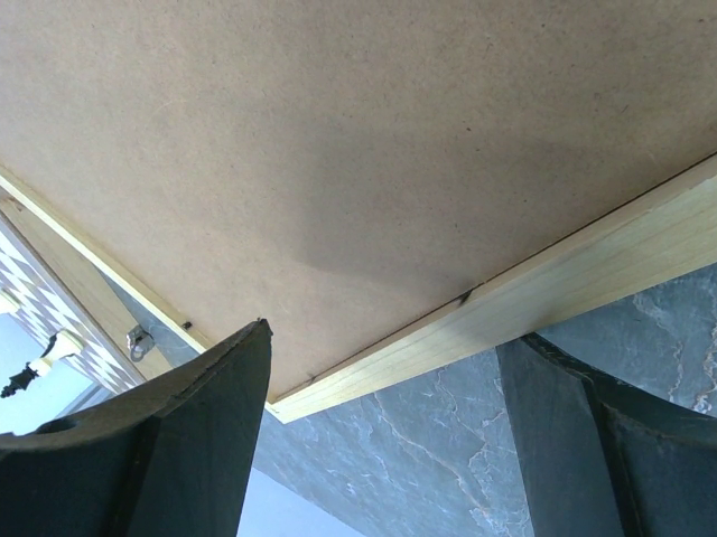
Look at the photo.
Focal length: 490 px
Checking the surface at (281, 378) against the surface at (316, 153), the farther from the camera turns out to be the surface at (281, 378).
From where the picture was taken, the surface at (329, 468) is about 37.2 cm away.
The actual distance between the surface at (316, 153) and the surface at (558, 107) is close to 6.8 cm.
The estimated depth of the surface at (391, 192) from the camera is 13.1 cm.
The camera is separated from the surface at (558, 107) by 9.0 cm.
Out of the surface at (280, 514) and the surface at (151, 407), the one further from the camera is the surface at (280, 514).
